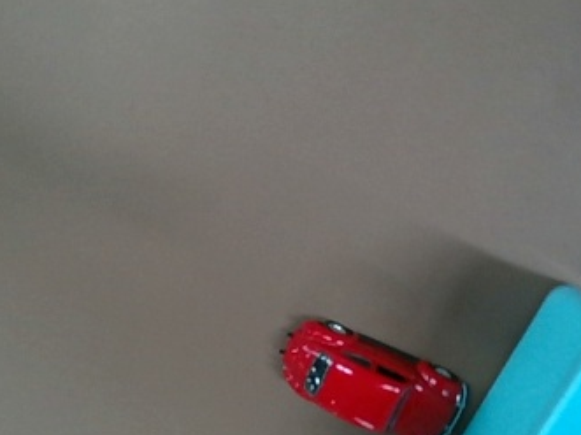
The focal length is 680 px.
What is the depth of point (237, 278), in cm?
37.3
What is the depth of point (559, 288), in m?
0.362
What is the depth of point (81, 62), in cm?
34.9
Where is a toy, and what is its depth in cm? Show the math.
Location: (380, 388)
Opposite edges: (284, 347), (457, 421)
Span in the image = √((457 − 284)² + (421 − 347)²) = 188 px
Real span ≈ 10.3 cm
Distance from the camera = focal length × real span ÷ span in the image = 680 × 10.3 ÷ 188 = 37.3 cm
